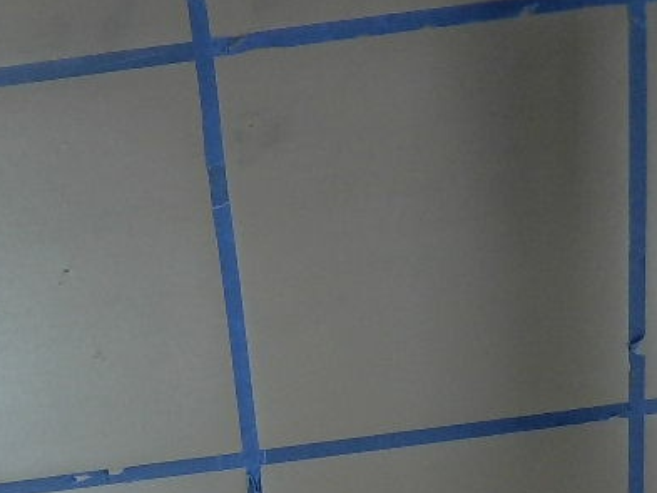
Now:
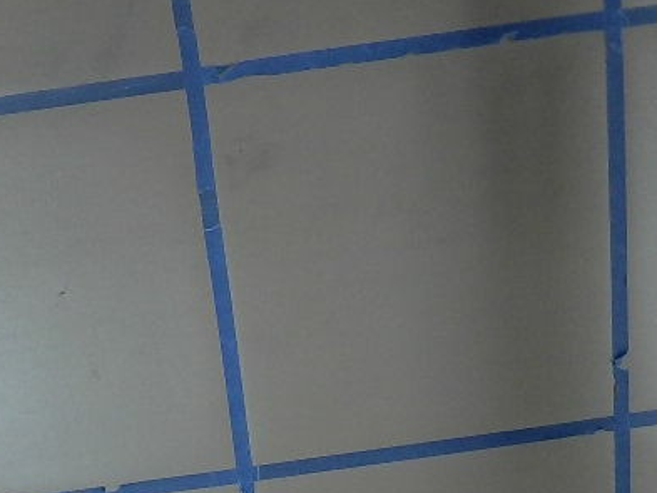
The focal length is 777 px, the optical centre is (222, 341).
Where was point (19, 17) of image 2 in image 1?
out of view
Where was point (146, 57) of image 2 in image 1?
[154, 27]
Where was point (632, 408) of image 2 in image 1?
[647, 395]
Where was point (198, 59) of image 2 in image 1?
[208, 29]
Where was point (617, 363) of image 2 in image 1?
[633, 348]
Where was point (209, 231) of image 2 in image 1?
[218, 208]
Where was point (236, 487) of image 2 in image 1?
[242, 471]
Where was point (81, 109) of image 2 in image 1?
[86, 81]
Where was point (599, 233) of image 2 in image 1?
[618, 214]
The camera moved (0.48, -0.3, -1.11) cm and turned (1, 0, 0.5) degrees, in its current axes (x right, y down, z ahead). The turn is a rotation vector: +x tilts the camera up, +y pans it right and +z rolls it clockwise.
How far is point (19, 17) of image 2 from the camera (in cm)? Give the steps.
In image 1: out of view, so can't triangulate
Depth ~ 42.7 cm
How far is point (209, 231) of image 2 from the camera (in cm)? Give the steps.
In image 1: (218, 208)
Lens distortion: small
Without the rotation = (218, 208) rotated by (-1, 0, -0.5) degrees = (217, 222)
Shift in y = 222 - 231 = -9 px, too small to triangulate
Depth ~ 45.5 cm
